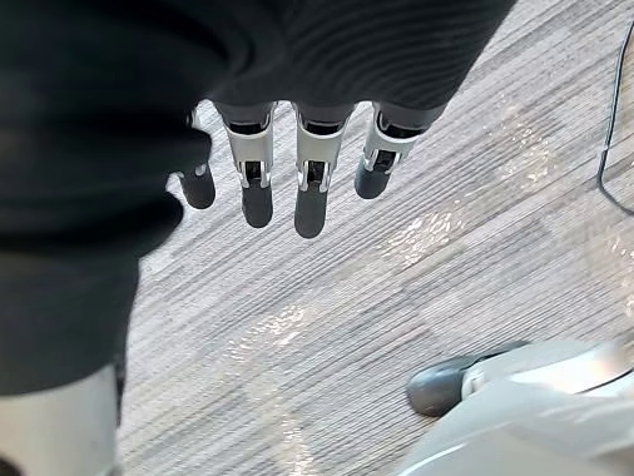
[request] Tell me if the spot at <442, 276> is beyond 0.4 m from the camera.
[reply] Yep
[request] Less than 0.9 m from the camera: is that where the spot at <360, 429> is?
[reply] Yep
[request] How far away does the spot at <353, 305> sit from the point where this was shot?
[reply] Approximately 0.584 m.
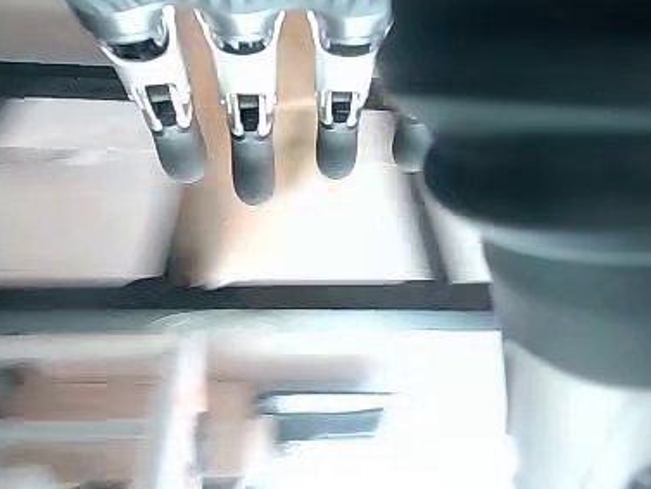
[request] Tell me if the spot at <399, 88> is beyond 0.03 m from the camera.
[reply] Yep
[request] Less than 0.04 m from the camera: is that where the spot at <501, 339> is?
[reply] Nope
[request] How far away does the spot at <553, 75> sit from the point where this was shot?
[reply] Approximately 0.050 m.
